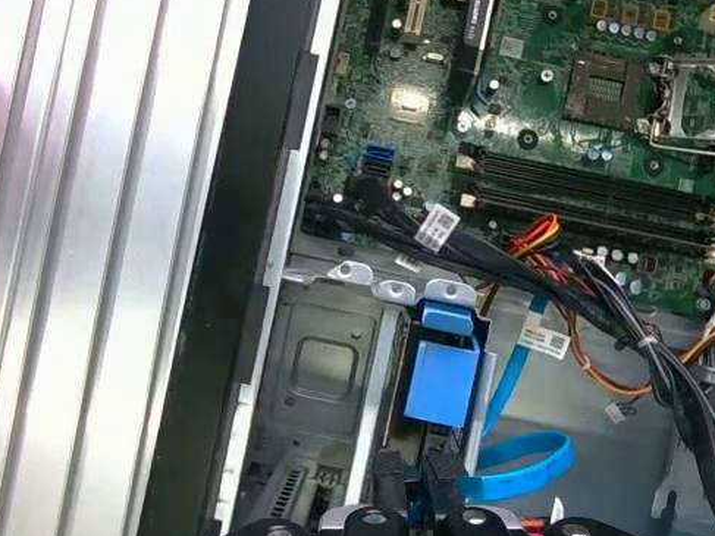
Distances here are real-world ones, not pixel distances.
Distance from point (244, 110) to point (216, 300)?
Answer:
59 millimetres
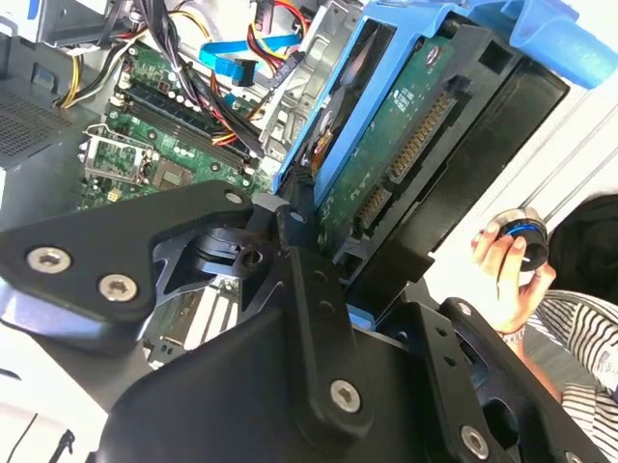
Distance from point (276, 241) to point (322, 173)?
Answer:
44 millimetres
